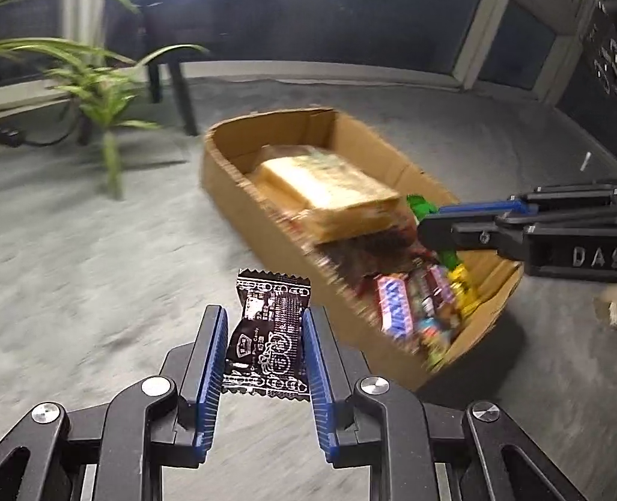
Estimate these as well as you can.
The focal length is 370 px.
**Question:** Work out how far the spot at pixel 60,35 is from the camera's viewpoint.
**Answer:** 12.5 inches

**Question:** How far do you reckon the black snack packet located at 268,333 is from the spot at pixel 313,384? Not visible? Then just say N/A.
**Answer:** 1.0 inches

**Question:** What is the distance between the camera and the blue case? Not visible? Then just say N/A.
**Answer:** N/A

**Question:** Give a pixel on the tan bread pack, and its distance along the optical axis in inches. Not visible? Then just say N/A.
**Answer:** 325,181, 11.1 inches

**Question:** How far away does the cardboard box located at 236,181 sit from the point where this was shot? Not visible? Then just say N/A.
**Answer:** 10.1 inches

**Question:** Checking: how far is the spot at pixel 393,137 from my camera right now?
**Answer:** 20.3 inches

